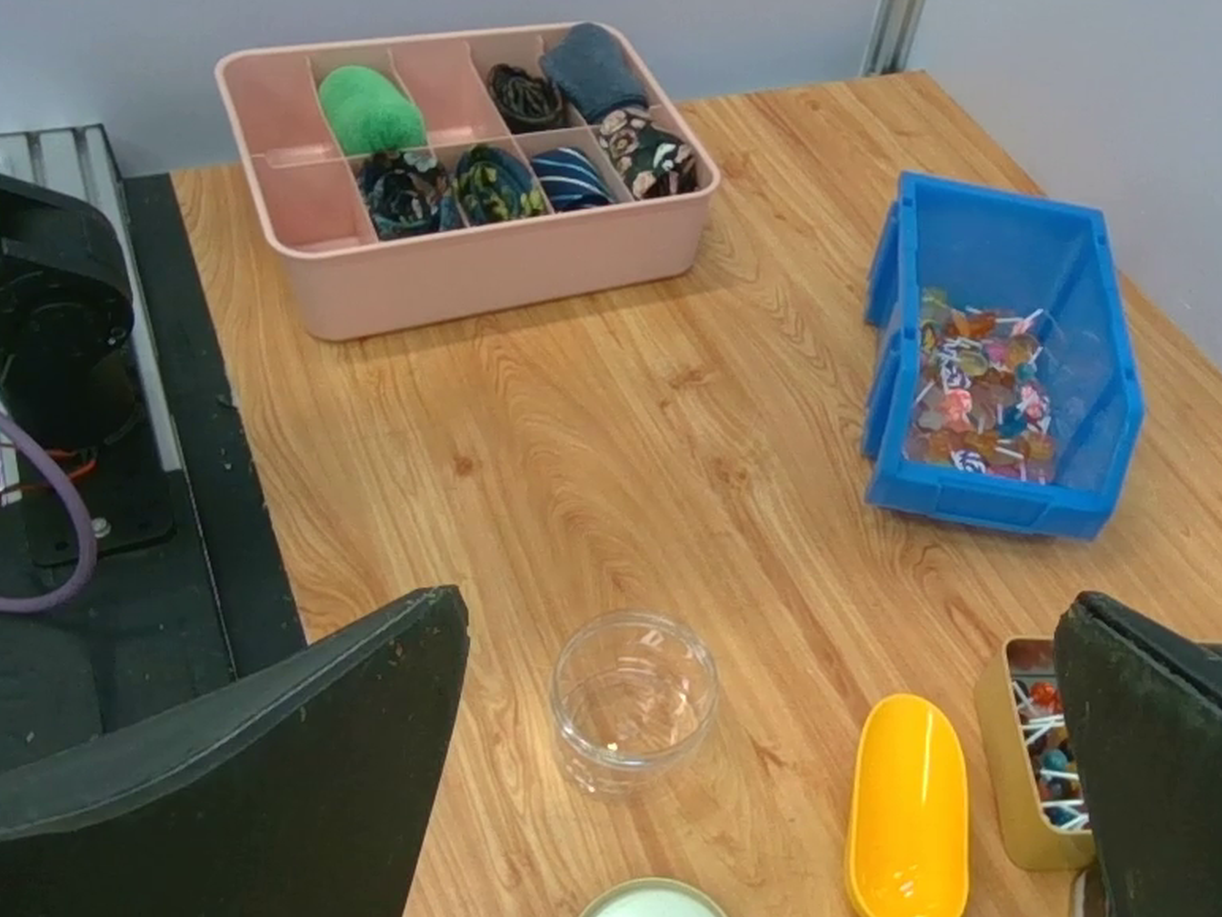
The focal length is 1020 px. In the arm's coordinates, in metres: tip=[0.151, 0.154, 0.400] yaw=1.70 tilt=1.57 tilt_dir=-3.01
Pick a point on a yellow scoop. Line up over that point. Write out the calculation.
Yellow scoop: at (910, 810)
Spot straight below the gripper: below the image
Gap right in the image ≈ 0.139 m
Gap up in the image ≈ 0.119 m
Image right, in the arm's axes = (cos(yaw), sin(yaw)) = (cos(1.70), sin(1.70)) = (-0.129, 0.992)
Image up, in the arm's axes = (-sin(yaw), cos(yaw)) = (-0.992, -0.129)
Move = gap right × image right + gap up × image up = 0.139 × (-0.129, 0.992) + 0.119 × (-0.992, -0.129) = (-0.136, 0.123) m
Target = tip + move = (0.151, 0.154) + (-0.136, 0.123) = (0.015, 0.277) m
Length of the move = √((-0.136)² + 0.123²) = 0.183 m
Lined up to begin with (within 0.02 m)? 0.183 ≥ 0.02, so no
